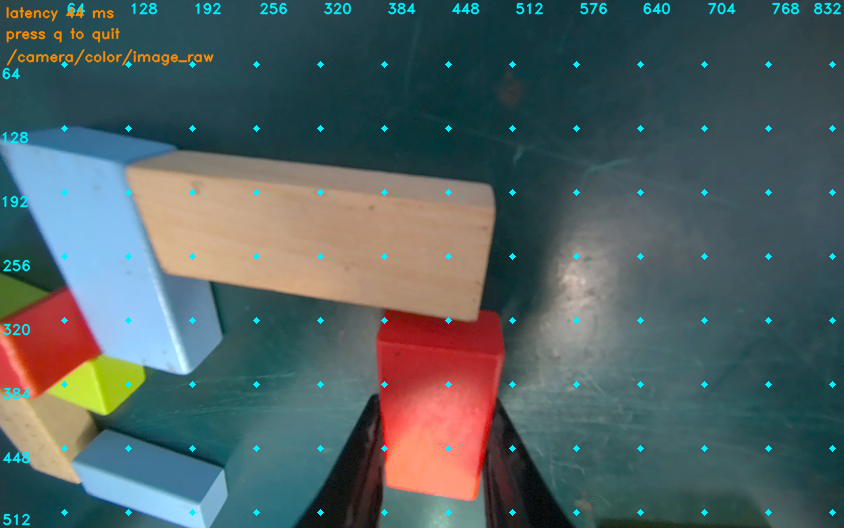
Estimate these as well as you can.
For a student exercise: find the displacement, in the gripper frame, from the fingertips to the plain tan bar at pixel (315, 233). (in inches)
It needs 1.0 in left, 2.6 in up and 0.3 in back.

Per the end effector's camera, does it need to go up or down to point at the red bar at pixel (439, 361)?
Nudge it up.

